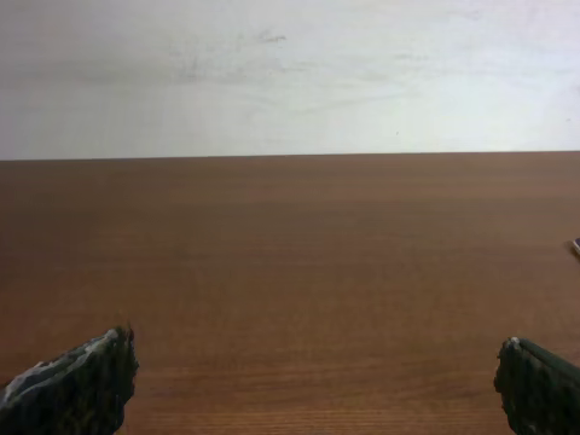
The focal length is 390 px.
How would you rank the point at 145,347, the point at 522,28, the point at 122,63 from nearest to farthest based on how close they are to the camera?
the point at 145,347, the point at 522,28, the point at 122,63

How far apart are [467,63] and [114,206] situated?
1.682ft

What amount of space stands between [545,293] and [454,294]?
8.2cm

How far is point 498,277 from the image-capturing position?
353mm

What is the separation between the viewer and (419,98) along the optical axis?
563mm

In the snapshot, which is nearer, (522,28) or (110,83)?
(522,28)

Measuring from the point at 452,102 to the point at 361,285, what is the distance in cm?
35.6

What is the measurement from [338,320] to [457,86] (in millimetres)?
410

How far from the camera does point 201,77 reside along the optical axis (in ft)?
1.876

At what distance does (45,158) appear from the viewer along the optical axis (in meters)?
0.654

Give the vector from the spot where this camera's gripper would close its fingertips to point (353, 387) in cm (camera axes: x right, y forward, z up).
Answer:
(3.7, 17.5, -8.5)

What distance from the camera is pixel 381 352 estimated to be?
0.964 ft

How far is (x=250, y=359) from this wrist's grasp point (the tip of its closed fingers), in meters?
0.218

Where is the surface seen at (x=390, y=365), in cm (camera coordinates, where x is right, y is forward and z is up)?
(7.4, 28.2, -10.9)

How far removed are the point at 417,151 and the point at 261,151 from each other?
0.246m

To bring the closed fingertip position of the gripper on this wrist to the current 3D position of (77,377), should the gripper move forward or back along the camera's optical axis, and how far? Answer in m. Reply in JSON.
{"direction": "back", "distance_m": 0.017}

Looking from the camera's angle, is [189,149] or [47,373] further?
[189,149]

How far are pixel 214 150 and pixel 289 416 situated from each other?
454 mm

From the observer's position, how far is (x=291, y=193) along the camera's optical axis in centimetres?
51.7

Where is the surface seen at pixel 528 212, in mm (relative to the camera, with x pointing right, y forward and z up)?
(286, 445, 7)

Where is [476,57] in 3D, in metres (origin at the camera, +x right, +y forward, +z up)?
(0.262, 0.527, 0.225)

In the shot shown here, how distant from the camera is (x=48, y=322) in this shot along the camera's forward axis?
0.347 metres

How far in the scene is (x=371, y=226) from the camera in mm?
439

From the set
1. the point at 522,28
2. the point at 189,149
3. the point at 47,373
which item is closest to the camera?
the point at 47,373

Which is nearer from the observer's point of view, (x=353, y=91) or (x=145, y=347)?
(x=145, y=347)

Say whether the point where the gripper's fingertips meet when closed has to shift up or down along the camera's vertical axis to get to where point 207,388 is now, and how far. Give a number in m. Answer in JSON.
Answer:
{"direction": "down", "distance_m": 0.086}

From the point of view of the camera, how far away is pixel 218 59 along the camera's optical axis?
0.558m
